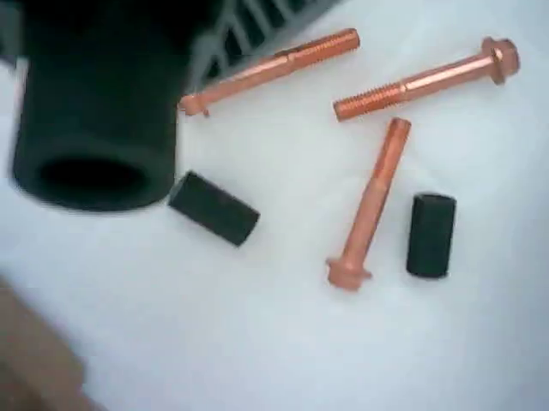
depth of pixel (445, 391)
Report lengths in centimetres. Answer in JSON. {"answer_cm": 28.5}
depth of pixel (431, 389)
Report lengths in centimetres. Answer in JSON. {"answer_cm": 28.5}
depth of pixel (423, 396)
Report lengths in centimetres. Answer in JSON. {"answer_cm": 28.4}
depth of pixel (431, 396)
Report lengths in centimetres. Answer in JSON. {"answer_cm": 28.4}
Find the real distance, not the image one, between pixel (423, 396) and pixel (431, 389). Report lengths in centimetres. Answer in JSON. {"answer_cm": 0.8}
